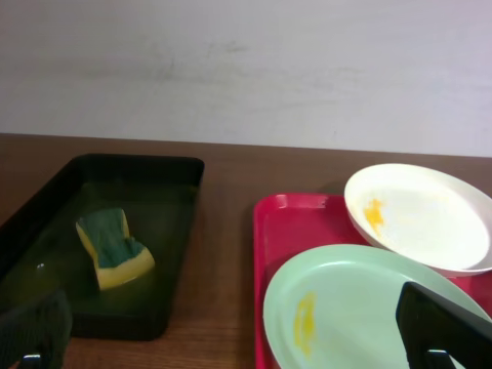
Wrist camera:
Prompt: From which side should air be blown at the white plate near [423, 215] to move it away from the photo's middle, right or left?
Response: Left.

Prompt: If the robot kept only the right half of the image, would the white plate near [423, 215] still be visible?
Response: Yes.

